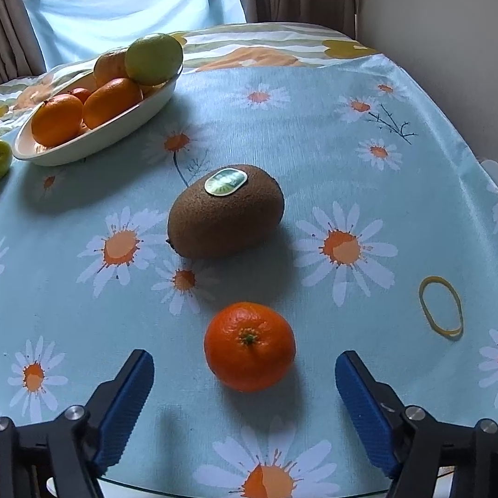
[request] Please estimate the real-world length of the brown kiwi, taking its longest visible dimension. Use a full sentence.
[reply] Physically, the brown kiwi is about 0.063 m in length.
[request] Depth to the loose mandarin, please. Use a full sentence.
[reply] Looking through the camera, the loose mandarin is about 0.108 m away.
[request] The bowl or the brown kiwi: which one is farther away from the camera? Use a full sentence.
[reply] Of the bowl and the brown kiwi, the one with the larger depth is the bowl.
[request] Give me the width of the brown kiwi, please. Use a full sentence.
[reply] A gripper closing on the brown kiwi needs an opening of about 0.044 m.
